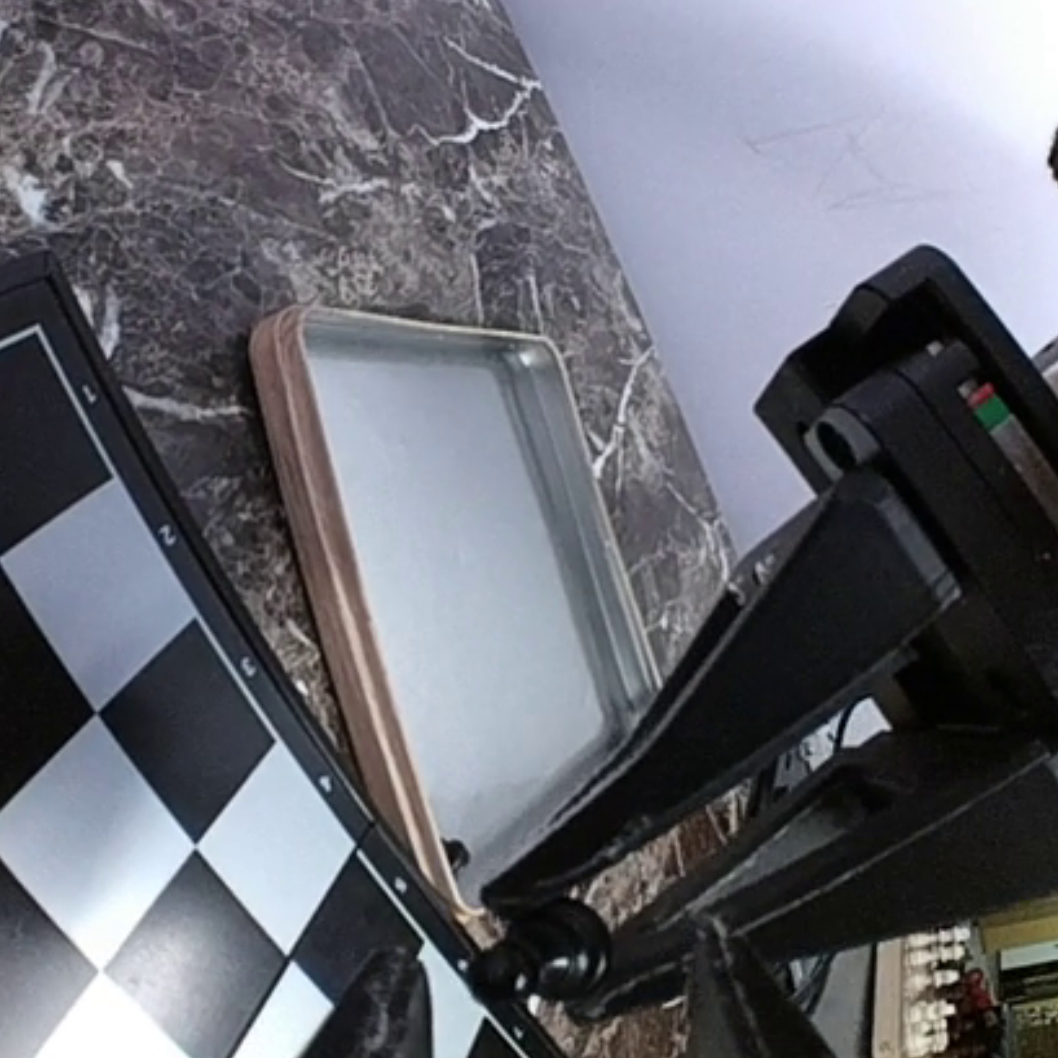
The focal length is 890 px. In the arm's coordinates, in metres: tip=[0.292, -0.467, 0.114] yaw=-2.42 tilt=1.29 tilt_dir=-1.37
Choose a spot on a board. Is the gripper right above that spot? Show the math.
Board: pixel (65, 875)
Where the gripper would land: (138, 962)
Error right in the image ~ -0.017 m
Error up in the image ~ 0.012 m
Image right, in the arm's axes = (cos(yaw), sin(yaw)) = (cos(-2.42), sin(-2.42)) = (-0.751, -0.661)
Image up, in the arm's axes = (-sin(yaw), cos(yaw)) = (0.661, -0.751)
Move = error right * image right + error up * image up = -0.017 * (-0.751, -0.661) + 0.012 * (0.661, -0.751) = (0.021, 0.002) m
Goal = tip + move = (0.292, -0.467) + (0.021, 0.002) = (0.313, -0.465) m
Distance to move = sqrt(0.021**2 + 0.002**2) = 0.021 m
Lined up (within 0.02 m)? 0.021 >= 0.02, so no
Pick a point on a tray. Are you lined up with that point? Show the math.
Tray: pixel (492, 668)
Where the gripper would land: (138, 962)
Error right in the image ~ 0.127 m
Error up in the image ~ 0.105 m
Image right, in the arm's axes = (cos(yaw), sin(yaw)) = (cos(-2.42), sin(-2.42)) = (-0.751, -0.661)
Image up, in the arm's axes = (-sin(yaw), cos(yaw)) = (0.661, -0.751)
Move = error right * image right + error up * image up = 0.127 * (-0.751, -0.661) + 0.105 * (0.661, -0.751) = (-0.026, -0.163) m
Goal = tip + move = (0.292, -0.467) + (-0.026, -0.163) = (0.266, -0.630) m
Distance to move = sqrt((-0.026)**2 + (-0.163)**2) = 0.165 m
Lined up (within 0.02 m)? 0.165 >= 0.02, so no
